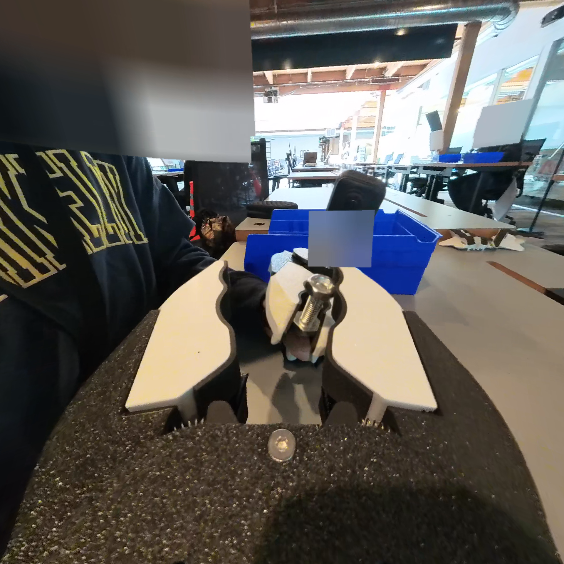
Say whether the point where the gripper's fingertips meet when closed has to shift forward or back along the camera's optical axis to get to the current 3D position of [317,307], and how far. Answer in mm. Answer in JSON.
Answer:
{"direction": "back", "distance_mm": 21}

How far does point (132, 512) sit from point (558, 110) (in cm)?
614.0

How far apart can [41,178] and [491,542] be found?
273 mm

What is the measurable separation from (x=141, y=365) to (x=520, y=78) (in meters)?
6.76

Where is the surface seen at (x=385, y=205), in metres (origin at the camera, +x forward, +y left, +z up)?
(0.978, -0.428, 0.316)

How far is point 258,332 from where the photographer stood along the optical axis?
0.32 meters

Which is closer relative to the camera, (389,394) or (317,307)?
(389,394)

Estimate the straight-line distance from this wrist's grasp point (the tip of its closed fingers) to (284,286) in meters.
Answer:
0.02

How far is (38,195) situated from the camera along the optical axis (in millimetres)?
171

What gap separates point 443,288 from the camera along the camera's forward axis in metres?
0.41

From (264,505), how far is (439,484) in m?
0.03

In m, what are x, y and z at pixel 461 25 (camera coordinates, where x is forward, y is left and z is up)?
(3.830, -2.912, 4.153)

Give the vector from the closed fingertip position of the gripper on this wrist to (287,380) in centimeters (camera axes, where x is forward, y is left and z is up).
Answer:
(10.2, -0.6, -11.3)

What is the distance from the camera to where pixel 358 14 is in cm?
337.6

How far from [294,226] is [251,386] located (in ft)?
1.31

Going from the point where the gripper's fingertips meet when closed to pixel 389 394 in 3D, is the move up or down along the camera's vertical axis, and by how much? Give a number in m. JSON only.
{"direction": "down", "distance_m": 0.040}

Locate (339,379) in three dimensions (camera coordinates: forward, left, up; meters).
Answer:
(0.069, -0.017, -0.028)

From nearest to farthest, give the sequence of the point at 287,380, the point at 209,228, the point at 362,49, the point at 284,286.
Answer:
the point at 284,286
the point at 287,380
the point at 209,228
the point at 362,49

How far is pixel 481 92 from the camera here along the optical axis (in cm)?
461.8

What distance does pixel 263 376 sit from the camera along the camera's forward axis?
0.819 feet

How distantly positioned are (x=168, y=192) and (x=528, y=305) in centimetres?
56.1

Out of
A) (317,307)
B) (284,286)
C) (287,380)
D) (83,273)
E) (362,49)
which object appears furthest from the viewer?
(362,49)

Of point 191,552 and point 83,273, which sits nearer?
point 191,552

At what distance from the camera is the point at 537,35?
373.3 cm

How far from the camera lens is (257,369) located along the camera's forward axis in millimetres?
259

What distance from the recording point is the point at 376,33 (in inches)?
150.83

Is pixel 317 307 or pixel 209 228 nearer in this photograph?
pixel 317 307
